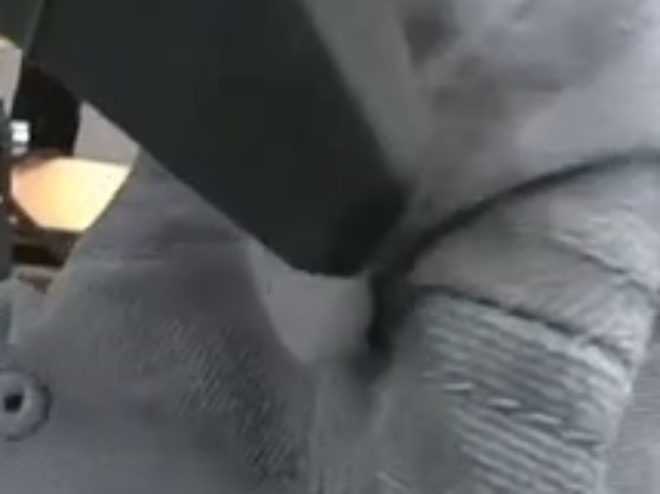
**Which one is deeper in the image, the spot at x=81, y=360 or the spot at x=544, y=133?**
The spot at x=81, y=360

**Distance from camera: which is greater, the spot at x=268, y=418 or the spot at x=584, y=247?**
The spot at x=268, y=418

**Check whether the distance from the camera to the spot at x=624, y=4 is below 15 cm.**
Yep

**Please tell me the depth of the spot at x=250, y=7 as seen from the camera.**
About 7.3 cm

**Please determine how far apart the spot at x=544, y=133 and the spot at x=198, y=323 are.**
About 4.1 cm

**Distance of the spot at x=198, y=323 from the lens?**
About 10.1 cm

